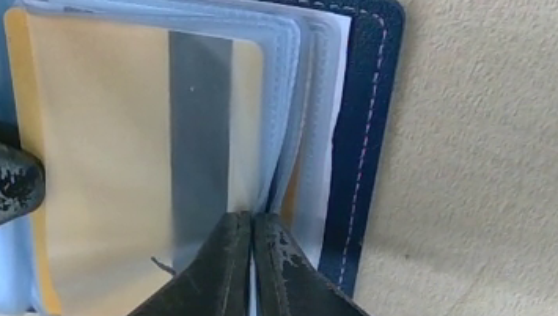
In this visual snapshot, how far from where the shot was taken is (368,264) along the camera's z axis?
0.536ft

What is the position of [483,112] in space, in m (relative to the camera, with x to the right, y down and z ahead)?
(0.042, -0.009, 0.140)

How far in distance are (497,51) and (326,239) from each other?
57mm

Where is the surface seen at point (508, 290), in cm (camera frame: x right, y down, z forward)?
(5.2, 3.0, 15.8)

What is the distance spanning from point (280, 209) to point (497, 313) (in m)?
0.056

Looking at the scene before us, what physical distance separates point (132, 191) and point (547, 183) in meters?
0.090

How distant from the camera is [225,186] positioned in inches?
5.92

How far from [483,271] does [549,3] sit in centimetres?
6.2

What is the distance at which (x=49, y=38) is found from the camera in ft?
0.462

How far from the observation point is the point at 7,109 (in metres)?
0.154

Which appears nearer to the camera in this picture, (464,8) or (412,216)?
(464,8)

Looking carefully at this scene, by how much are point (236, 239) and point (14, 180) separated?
0.057 metres

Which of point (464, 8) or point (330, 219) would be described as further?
point (330, 219)

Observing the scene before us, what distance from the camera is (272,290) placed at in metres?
0.098

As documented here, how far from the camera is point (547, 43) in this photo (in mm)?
131

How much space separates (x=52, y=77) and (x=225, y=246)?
0.058m

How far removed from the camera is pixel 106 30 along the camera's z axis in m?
0.139

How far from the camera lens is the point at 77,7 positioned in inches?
5.54

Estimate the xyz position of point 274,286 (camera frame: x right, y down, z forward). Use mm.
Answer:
(-1, 18, 99)

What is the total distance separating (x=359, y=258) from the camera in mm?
162
